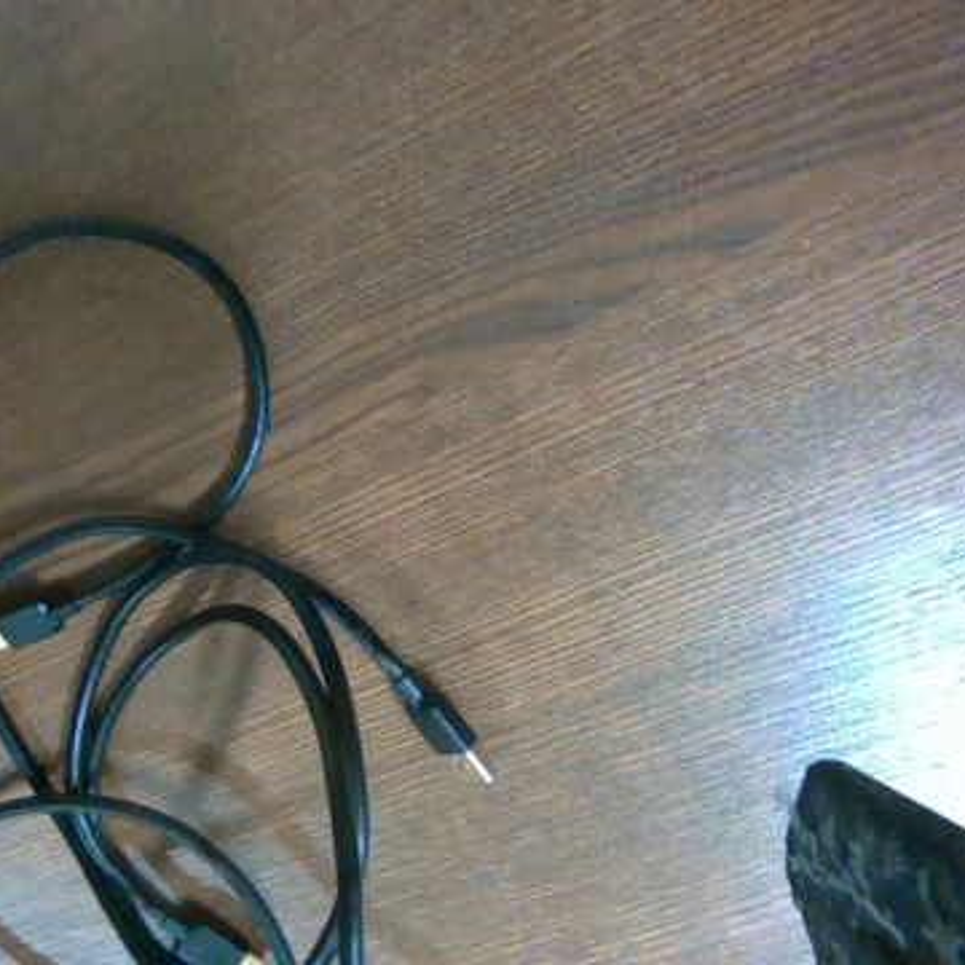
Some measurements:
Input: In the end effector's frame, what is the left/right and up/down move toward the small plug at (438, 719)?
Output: right 1.8 centimetres / down 10.1 centimetres
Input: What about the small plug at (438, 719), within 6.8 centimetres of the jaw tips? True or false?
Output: false
